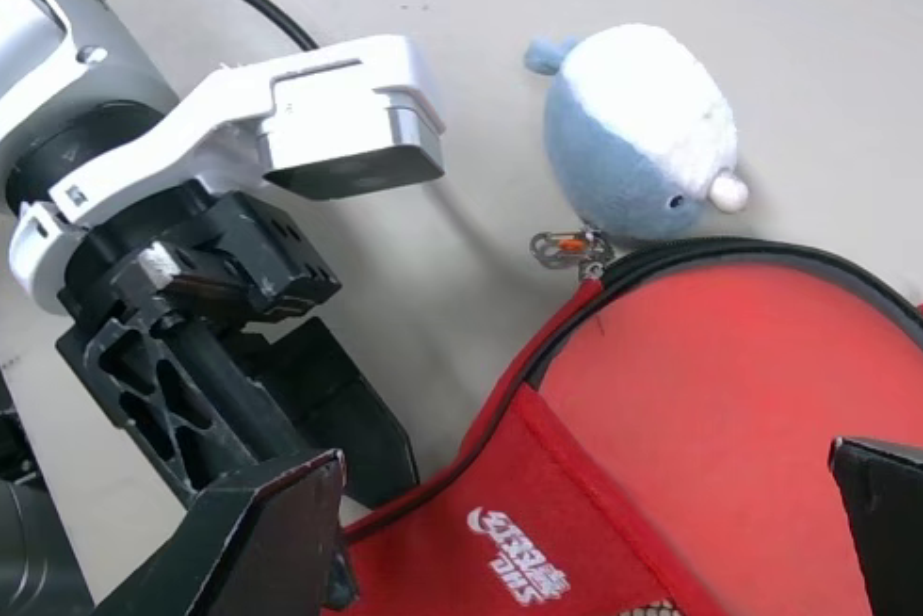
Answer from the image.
> Could you tell me whether the small pale blue plush toy would fit into a gap 0.05 metres wide?
No.
